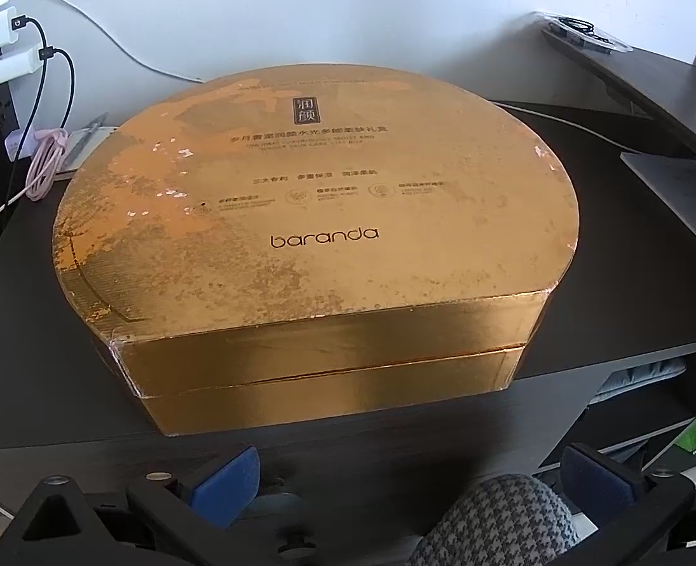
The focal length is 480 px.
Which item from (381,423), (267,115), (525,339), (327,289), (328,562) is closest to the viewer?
(327,289)

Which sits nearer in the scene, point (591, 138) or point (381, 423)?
point (381, 423)

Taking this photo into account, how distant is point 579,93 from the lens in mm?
662

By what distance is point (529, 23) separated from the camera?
576mm

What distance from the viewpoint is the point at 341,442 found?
335 millimetres

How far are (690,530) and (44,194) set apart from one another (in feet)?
1.976

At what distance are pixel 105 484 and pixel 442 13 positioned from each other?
2.147 feet

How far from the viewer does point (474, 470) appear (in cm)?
42.7

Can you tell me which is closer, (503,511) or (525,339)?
(525,339)

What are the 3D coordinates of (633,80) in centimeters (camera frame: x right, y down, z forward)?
(31.2, -24.3, 43.2)

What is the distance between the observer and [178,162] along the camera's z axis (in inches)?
12.57

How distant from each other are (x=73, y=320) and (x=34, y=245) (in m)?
0.142

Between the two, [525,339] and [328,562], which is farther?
[328,562]

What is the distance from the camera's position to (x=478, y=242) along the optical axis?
0.862ft

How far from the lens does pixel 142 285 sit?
0.239 metres

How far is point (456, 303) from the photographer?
0.235 meters

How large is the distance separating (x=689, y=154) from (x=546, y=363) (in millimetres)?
531

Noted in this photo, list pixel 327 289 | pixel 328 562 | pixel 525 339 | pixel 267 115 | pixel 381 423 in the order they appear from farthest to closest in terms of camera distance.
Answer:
pixel 328 562 > pixel 267 115 > pixel 381 423 > pixel 525 339 > pixel 327 289

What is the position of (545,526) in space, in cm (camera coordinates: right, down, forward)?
(15.8, 20.0, 32.6)

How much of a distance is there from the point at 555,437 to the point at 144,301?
0.389 m

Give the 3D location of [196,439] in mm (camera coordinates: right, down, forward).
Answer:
(-102, 98, 286)

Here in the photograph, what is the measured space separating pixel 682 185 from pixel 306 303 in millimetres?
569

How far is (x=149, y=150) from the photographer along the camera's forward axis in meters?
0.334
